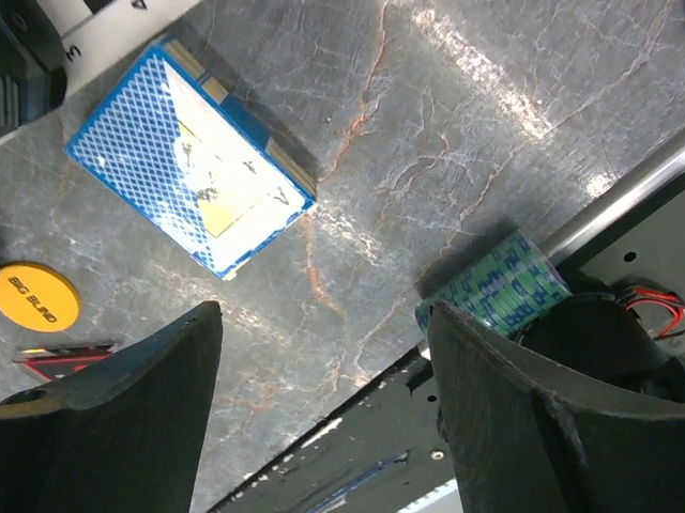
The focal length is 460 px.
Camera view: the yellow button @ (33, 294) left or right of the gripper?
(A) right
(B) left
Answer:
(B)
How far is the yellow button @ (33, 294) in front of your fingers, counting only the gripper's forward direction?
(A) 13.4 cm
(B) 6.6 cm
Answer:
(B)
